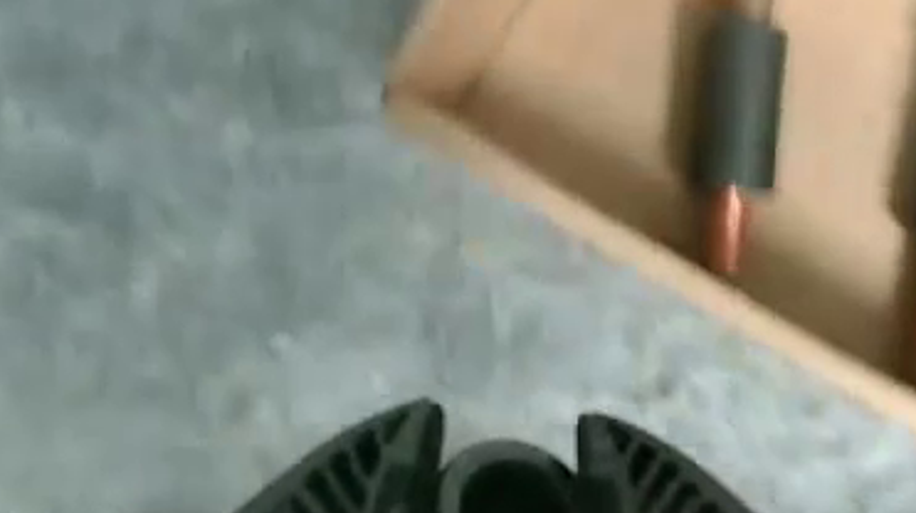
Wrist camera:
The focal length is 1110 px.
**Question:** For the quickest grab of the short metal sleeve @ (x=744, y=53), should the gripper parked at the left or right edge of the picture be used?
[a] right
[b] left
**Answer:** a

**Question:** To set a sponge in the opposite half of the image from the short metal sleeve @ (x=744, y=53), should the robot put it in the left or right half?
[a] right
[b] left
**Answer:** b

